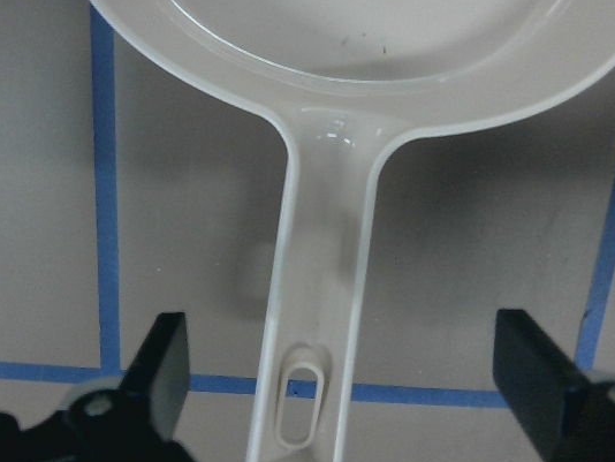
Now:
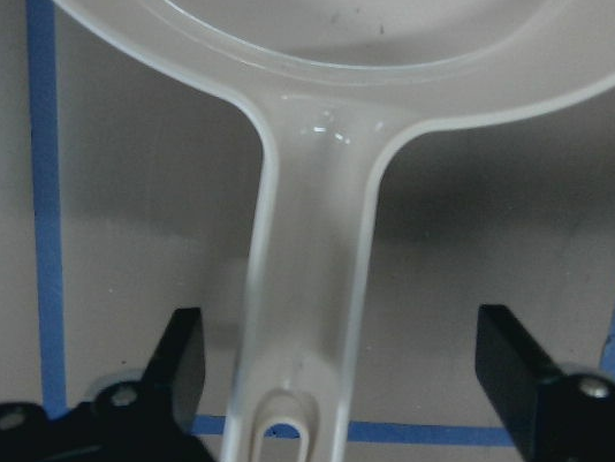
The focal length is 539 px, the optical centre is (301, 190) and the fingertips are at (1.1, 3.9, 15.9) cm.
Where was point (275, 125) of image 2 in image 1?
[296, 132]
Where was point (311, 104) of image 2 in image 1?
[325, 115]
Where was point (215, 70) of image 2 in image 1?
[248, 88]
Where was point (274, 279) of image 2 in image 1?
[296, 255]
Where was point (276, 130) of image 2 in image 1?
[297, 137]
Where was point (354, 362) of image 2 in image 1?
[356, 338]
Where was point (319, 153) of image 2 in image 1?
[331, 155]
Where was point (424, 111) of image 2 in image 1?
[416, 120]
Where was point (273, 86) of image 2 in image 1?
[294, 101]
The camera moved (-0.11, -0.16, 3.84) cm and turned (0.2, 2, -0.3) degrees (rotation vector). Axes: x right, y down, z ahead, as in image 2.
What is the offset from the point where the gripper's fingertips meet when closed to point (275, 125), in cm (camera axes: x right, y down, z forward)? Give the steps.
Match in image 1: (296, 132)
Lens distortion: small
With the camera's turn undone = (296, 132) rotated by (-0.2, -2, 0.3) degrees = (277, 134)
Disparity in y = 134 − 125 = 9 px, too small to triangulate
Depth ≈ 14.3 cm
Right of the camera = (x − centre x) × depth / focal length = (275 − 301) × 14.3 / 539 = -0.7 cm
Down from the camera = (y − centre y) × depth / focal length = (125 − 190) × 14.3 / 539 = -1.7 cm
Offset = (right, down, depth) − fingertips = (-0.7, -1.7, 14.3) − (1.1, 3.9, 15.9) = (-1.8, -5.6, -1.6) cm
Between the fingers? no
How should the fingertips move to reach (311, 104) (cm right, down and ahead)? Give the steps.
Match in image 1: (325, 115)
Lens distortion: small
With the camera's turn undone = (325, 115) rotated by (-0.2, -2, 0.3) degrees = (307, 117)
Disparity in y = 117 − 104 = 13 px
Pixels from centre = 117 − 190 = -73 px
Depth = (focal length × move down − pixels from centre × move ahead) / disparity = (539 × (-0.16) − (-73) × 3.84) / 13 = (-86.24 − (-280.32)) / 13 = 194.08 / 13 = 14.9 cm
Right of the camera = (x − centre x) × depth / focal length = (311 − 301) × 14.9 / 539 = 0.3 cm
Down from the camera = (y − centre y) × depth / focal length = (104 − 190) × 14.9 / 539 = -2.4 cm
Offset = (right, down, depth) − fingertips = (0.3, -2.4, 14.9) − (1.1, 3.9, 15.9) = (-0.8, -6.3, -1.0) cm
Between the fingers? no
